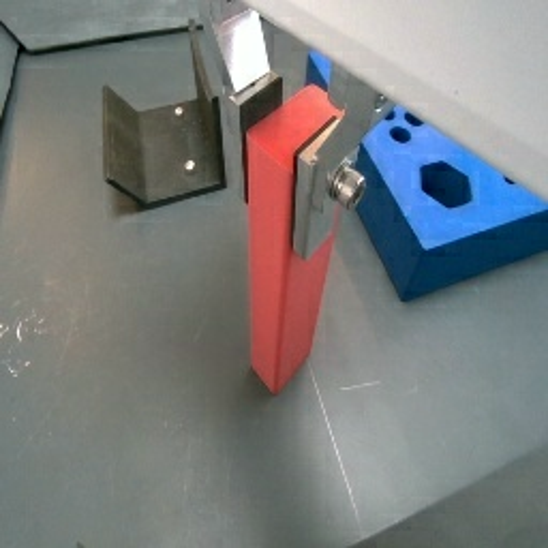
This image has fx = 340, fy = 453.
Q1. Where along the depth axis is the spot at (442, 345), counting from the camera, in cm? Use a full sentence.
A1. The spot at (442, 345) appears at a camera distance of 25.5 centimeters.

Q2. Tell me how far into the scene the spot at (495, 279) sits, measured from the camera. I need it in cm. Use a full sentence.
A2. The spot at (495, 279) lies at roughly 28.5 centimeters from the camera.

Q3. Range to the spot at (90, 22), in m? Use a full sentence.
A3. In this image, the depth of the spot at (90, 22) is roughly 0.461 meters.

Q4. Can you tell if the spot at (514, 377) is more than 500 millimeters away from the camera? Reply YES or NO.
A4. NO.

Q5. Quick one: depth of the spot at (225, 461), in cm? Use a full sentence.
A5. Seen from the camera, the spot at (225, 461) lies at a depth of 21.5 centimeters.

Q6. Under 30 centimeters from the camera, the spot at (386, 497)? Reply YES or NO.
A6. YES.

